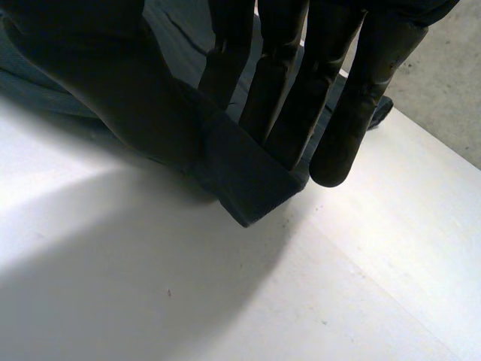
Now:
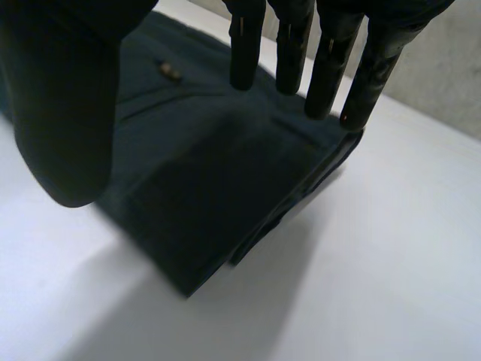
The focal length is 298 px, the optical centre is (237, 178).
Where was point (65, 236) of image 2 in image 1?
[74, 189]
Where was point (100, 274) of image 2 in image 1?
[108, 240]
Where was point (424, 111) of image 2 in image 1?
[453, 147]
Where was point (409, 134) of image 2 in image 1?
[439, 165]
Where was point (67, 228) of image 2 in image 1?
[78, 180]
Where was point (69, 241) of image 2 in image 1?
[78, 196]
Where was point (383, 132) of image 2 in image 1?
[415, 158]
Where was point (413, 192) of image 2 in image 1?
[445, 224]
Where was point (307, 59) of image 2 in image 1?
[343, 71]
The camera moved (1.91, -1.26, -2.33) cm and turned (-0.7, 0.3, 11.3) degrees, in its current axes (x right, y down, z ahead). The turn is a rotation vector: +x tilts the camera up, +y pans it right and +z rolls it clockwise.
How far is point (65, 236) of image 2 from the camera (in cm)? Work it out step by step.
Same point in image 1: (74, 189)
Lens distortion: small
With the camera's turn undone = (74, 189) rotated by (0.7, -0.3, -11.3) degrees = (77, 217)
Shift in y = 217 − 236 = -19 px
Pixels from centre = 217 − 178 = 39 px
Depth = (focal length × move down − pixels from centre × move ahead) ÷ shift = (298 × (-1.26) − 39 × (-2.33)) ÷ (-19) = (-375.48 − (-90.87)) ÷ (-19) = -284.61 ÷ (-19) = 15.0 cm
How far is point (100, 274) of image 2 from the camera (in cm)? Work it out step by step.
Same point in image 1: (108, 240)
Lens distortion: small
With the camera's turn undone = (108, 240) rotated by (0.7, -0.3, -11.3) degrees = (121, 261)
Shift in x = 121 − 100 = 21 px
Pixels from centre = 121 − 237 = -116 px
Depth = (focal length × move right − pixels from centre × move ahead) ÷ shift = (298 × 1.91 − (-116) × (-2.33)) ÷ 21 = (569.18 − 270.28) ÷ 21 = 298.9 ÷ 21 = 14.2 cm
